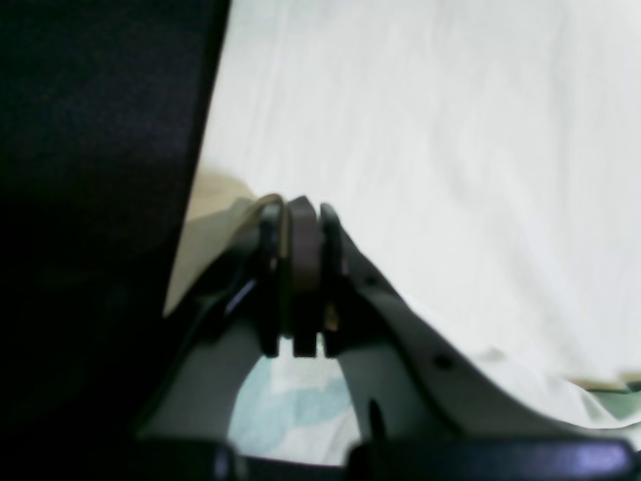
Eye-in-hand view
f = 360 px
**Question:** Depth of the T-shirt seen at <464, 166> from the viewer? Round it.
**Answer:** 17 cm

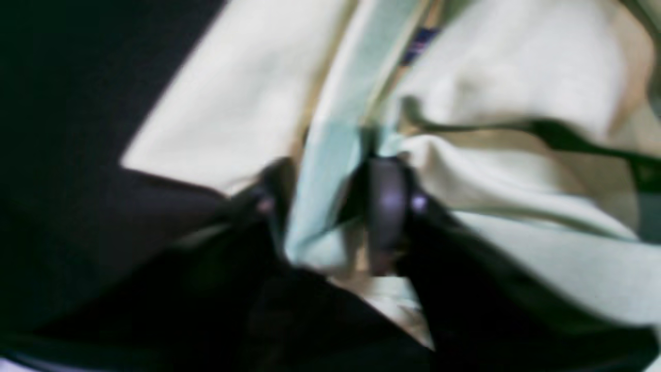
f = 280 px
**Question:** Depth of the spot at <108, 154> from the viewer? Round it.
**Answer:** 12 cm

